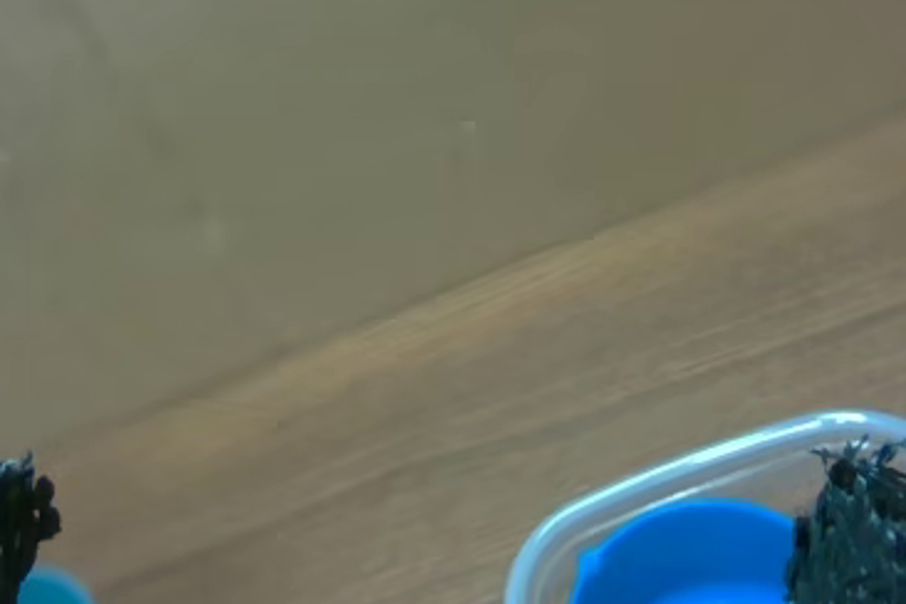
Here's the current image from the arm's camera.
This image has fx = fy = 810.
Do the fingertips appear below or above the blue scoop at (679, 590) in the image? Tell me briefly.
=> In the image, the fingertips are above the blue scoop at (679, 590).
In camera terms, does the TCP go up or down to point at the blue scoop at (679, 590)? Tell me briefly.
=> Looks like down.
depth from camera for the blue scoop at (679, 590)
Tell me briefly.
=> 11.3 in.
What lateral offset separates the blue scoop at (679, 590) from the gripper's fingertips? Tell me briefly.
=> Approximately 3.5 in to the right.
